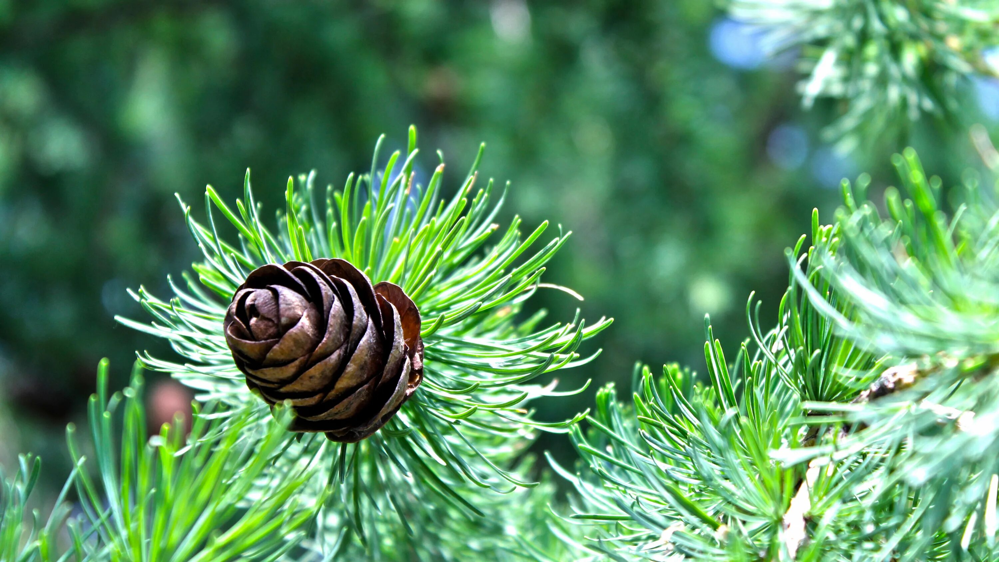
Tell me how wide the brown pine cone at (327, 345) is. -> 2 cm
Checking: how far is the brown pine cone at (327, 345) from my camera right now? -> 12 cm
